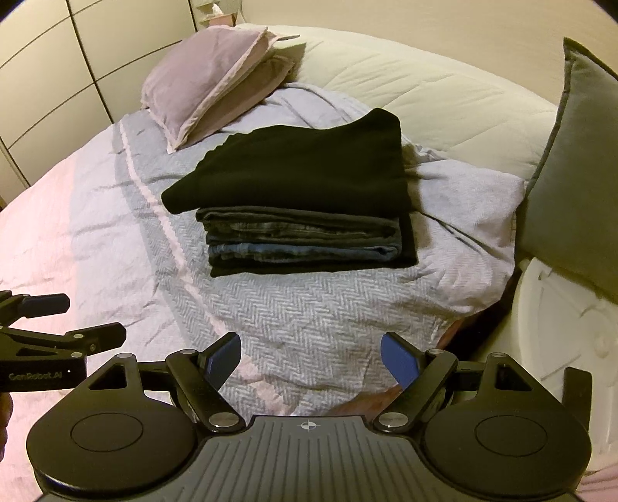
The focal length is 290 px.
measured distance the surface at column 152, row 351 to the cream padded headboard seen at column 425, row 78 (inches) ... 31
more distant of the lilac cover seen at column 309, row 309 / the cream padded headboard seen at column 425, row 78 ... cream padded headboard
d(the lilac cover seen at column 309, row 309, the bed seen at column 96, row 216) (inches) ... 30
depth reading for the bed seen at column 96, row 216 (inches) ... 28
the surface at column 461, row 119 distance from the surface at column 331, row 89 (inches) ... 15
